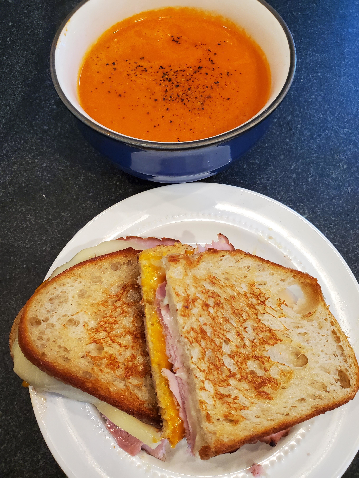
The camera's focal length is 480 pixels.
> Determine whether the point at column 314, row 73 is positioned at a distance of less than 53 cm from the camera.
yes
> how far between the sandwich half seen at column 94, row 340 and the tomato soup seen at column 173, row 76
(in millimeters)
170 mm
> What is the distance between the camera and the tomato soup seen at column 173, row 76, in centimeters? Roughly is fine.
29 cm
